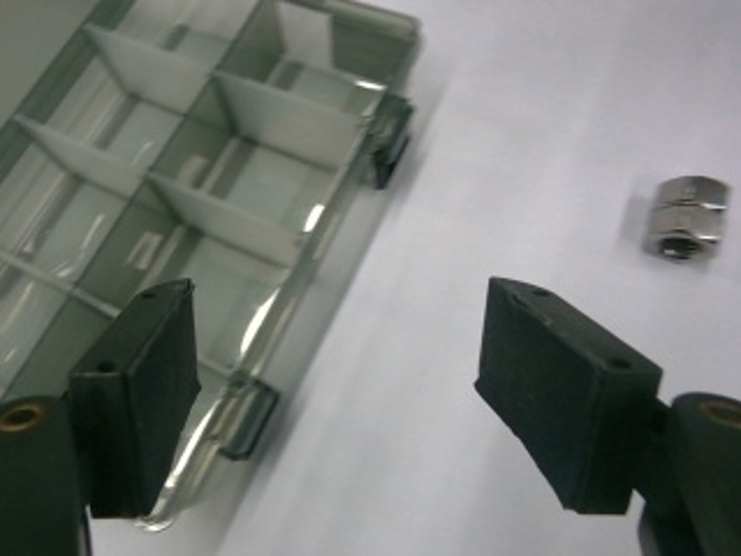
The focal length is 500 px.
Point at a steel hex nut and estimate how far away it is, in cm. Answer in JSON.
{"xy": [684, 237], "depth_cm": 17.6}
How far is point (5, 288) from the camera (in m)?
0.215
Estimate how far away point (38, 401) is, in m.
0.069
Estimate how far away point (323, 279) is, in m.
0.203
